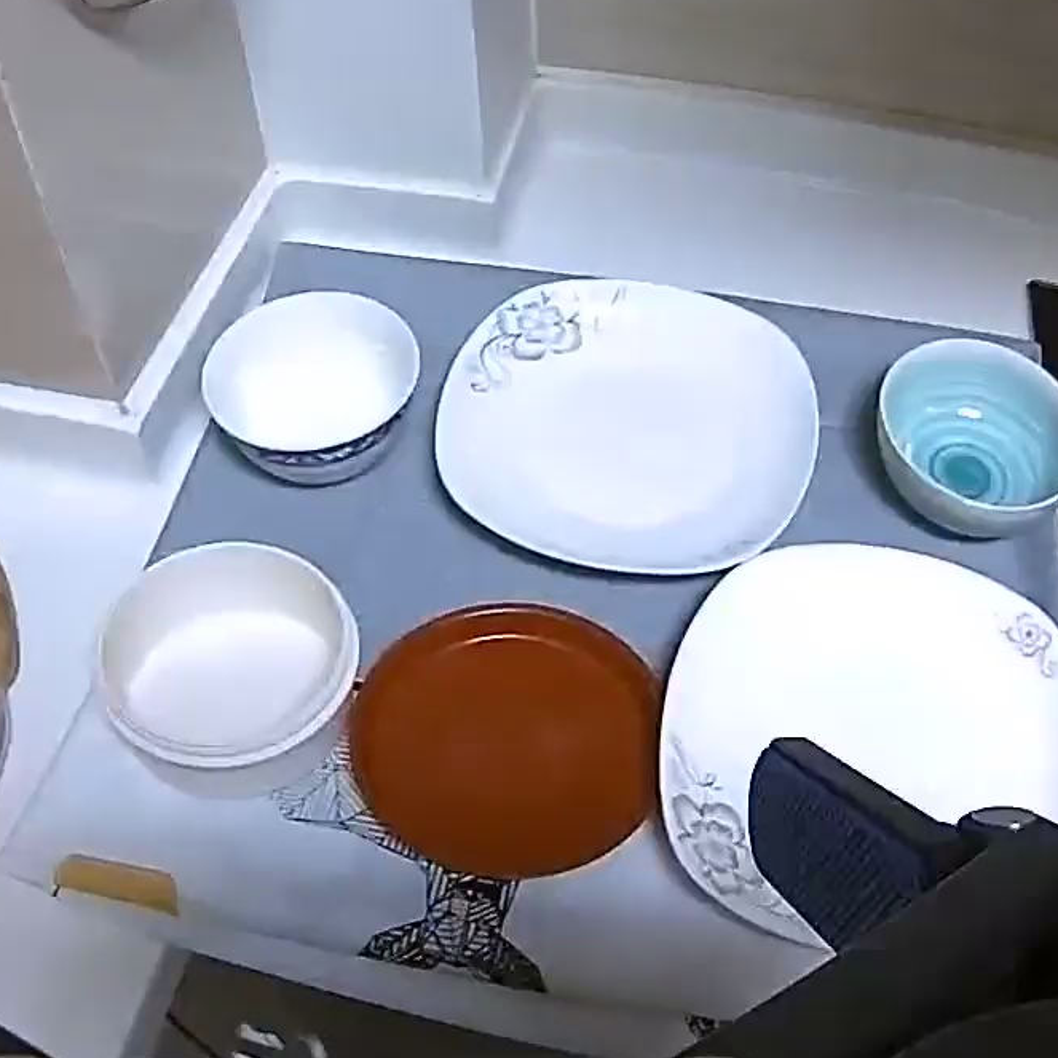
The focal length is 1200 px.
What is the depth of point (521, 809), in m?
0.479
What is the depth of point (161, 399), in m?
0.629
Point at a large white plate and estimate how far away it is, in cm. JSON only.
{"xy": [610, 423], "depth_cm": 63.4}
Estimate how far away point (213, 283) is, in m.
0.663
